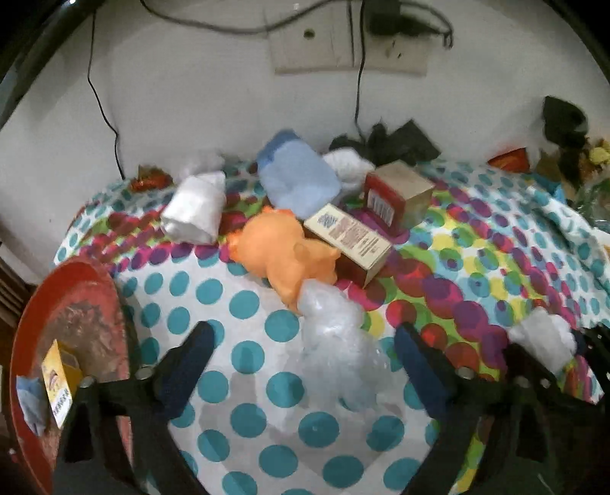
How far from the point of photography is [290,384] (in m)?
0.137

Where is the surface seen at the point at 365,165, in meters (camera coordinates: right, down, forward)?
(0.057, -0.085, 0.198)

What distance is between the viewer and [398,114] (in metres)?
0.229

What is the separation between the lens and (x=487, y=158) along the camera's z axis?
25.1 centimetres

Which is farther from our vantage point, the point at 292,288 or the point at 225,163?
the point at 225,163

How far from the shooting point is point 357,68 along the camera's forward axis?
0.615ft

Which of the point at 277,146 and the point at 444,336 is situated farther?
the point at 277,146

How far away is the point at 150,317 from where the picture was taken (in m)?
0.174

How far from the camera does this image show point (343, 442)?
11.0cm

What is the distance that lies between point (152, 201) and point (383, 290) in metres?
0.315

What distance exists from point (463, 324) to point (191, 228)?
0.237m

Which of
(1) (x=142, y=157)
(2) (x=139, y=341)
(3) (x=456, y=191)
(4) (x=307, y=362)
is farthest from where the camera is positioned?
(1) (x=142, y=157)

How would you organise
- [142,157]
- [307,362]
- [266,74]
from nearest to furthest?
1. [307,362]
2. [266,74]
3. [142,157]

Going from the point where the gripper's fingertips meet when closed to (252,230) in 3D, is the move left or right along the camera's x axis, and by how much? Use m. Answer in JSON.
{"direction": "left", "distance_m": 0.035}

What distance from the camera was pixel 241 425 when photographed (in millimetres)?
121

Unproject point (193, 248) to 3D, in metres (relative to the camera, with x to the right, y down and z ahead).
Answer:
(-0.110, -0.010, 0.215)

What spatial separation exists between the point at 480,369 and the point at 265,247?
0.585ft

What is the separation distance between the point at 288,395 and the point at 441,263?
0.158m

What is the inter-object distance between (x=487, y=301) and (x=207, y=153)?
0.351 meters

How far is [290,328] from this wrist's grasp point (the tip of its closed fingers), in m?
0.034

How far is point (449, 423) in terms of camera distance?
0.051 metres

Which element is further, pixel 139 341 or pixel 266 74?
pixel 266 74

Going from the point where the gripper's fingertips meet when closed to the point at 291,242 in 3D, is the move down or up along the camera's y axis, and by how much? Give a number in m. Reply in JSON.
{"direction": "up", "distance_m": 0.045}

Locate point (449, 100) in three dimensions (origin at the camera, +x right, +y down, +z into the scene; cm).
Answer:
(17.8, -19.4, 19.8)

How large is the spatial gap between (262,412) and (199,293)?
0.109m

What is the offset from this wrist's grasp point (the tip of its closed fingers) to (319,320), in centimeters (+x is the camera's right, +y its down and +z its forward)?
(0.9, -0.1, -0.6)

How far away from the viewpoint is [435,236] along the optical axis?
192 millimetres
